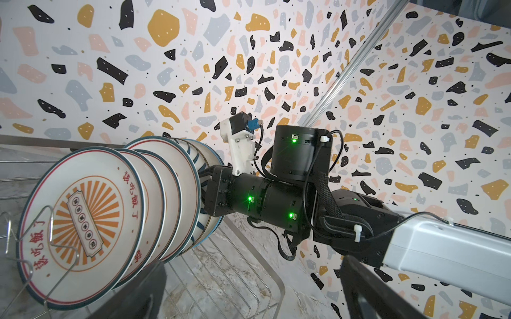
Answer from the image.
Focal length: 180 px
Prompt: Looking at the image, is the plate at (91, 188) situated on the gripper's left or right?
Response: I'd say left.

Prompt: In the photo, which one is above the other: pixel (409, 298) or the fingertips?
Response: The fingertips appear above pixel (409, 298) in the photo.

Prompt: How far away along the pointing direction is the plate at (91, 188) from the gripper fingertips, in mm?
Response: Looks like 148 millimetres.

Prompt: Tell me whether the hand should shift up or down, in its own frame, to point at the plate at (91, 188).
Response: Shift down.

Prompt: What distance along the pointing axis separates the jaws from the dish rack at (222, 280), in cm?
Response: About 19.2 centimetres, forward only.

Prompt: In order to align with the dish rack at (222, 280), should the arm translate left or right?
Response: Going by the photo, left.

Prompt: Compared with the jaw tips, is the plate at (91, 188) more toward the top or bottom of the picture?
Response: The plate at (91, 188) is closer to the top edge than the jaw tips.

